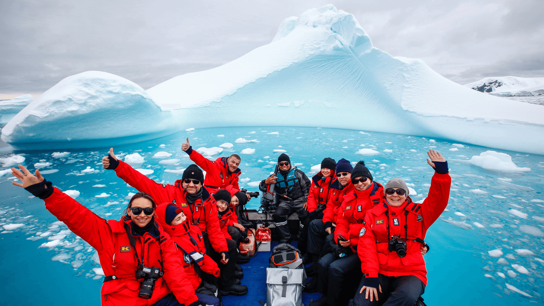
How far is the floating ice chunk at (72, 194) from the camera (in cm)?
413.3
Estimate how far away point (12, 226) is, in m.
3.148
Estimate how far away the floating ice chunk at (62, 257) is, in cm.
255.9
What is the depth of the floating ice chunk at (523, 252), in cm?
263.3
